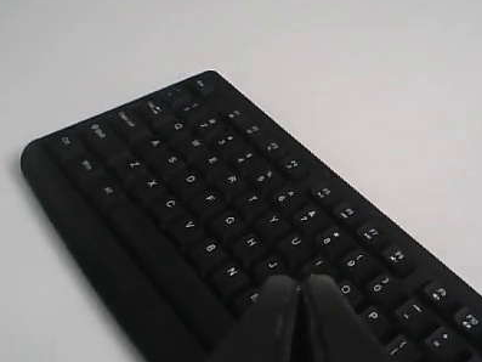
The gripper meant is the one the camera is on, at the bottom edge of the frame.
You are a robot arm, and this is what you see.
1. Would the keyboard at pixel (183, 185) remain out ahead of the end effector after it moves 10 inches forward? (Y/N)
N
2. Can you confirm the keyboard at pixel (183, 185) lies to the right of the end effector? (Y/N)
N
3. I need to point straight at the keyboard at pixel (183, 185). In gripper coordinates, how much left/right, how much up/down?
left by 2.3 inches, down by 1.7 inches
